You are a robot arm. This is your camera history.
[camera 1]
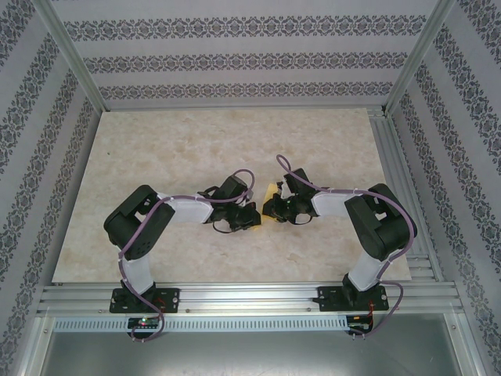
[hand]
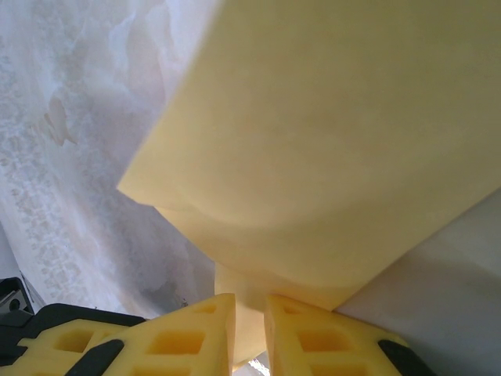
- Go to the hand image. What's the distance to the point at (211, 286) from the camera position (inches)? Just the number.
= 4.5
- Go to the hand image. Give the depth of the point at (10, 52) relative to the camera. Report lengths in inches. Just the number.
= 7.5
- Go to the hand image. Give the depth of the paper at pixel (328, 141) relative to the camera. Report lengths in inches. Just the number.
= 2.5
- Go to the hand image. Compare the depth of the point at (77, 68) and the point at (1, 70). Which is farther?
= point at (1, 70)
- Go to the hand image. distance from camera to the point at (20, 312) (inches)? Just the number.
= 4.4
